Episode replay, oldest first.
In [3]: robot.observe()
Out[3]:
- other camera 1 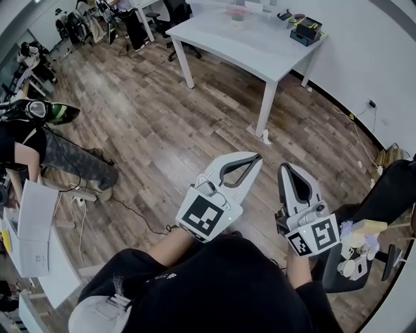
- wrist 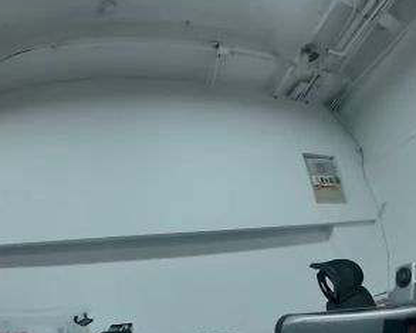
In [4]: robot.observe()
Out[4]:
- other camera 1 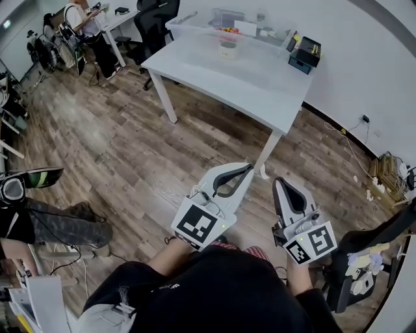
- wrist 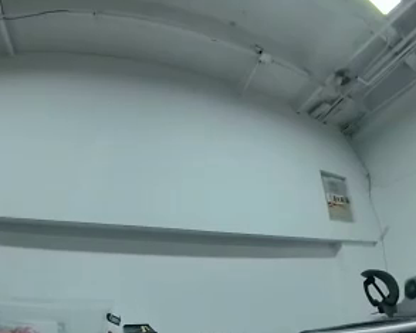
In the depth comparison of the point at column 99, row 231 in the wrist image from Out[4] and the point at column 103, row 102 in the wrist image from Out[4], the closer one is the point at column 99, row 231 in the wrist image from Out[4].
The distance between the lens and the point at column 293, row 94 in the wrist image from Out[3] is 249 centimeters.
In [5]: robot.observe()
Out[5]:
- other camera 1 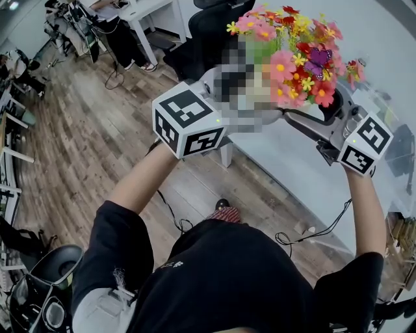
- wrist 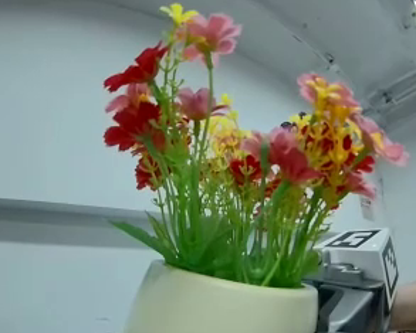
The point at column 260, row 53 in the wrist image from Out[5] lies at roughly 203 centimeters from the camera.
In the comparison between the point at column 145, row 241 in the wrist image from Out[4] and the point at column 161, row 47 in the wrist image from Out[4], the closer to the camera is the point at column 145, row 241 in the wrist image from Out[4].
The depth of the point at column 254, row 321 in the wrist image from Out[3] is 134 centimeters.
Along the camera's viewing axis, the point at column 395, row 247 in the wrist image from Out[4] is 176 centimeters out.
